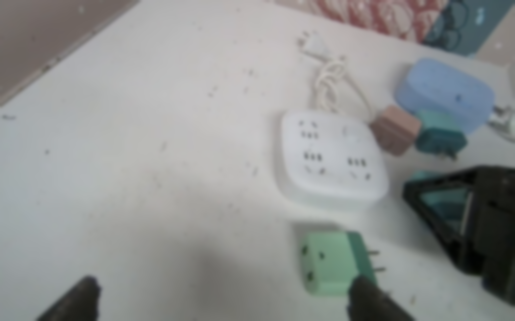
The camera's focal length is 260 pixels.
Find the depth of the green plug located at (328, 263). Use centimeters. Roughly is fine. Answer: 20 cm
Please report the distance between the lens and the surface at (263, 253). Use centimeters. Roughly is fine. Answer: 22 cm
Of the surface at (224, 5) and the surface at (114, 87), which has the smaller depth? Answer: The surface at (114, 87)
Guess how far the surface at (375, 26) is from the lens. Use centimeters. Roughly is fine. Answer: 50 cm
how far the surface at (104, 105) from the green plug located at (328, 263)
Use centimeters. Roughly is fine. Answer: 27 cm
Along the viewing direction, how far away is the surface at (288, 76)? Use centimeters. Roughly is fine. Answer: 37 cm
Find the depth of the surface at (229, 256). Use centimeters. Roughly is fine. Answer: 22 cm
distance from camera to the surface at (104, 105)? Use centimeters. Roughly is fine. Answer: 27 cm
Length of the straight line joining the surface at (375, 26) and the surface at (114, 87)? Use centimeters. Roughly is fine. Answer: 47 cm
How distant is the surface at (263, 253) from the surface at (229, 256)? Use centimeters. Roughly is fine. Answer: 3 cm
